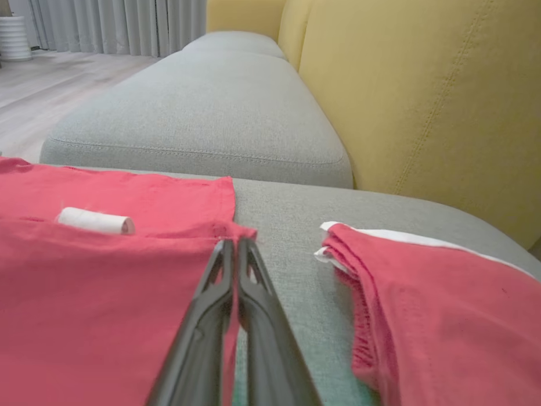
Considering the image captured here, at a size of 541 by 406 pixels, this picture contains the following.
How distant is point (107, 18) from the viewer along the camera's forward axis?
288.2 cm

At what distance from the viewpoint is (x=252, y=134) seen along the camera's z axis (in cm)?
48.7

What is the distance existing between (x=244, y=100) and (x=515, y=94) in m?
0.42

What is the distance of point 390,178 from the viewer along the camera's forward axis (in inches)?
18.43

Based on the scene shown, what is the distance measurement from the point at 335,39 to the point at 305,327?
0.84 metres

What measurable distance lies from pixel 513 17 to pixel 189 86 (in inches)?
20.84

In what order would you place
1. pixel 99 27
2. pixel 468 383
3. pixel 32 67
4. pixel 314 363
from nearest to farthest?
pixel 468 383 < pixel 314 363 < pixel 32 67 < pixel 99 27

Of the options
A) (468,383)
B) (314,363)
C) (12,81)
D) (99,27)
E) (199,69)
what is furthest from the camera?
(99,27)

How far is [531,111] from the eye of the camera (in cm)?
38.3

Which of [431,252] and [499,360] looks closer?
[499,360]

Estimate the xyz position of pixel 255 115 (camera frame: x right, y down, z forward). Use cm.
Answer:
(-2.9, -16.2, 54.4)

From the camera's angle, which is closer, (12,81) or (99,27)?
(12,81)

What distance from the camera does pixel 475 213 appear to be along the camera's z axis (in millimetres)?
466

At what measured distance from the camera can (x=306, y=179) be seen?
0.47 metres

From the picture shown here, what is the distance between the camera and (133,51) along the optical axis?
3067mm

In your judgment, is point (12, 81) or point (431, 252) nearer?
point (431, 252)

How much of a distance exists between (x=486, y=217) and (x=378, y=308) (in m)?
0.45

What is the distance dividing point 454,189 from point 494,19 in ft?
0.68

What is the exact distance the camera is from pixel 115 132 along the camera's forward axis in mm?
446

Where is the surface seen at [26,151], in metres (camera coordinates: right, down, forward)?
(-0.972, -0.210, 1.026)

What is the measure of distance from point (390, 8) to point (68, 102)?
175.9 centimetres

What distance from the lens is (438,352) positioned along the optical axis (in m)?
0.11

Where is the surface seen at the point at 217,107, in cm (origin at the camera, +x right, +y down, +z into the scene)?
(-10.1, -17.9, 54.3)
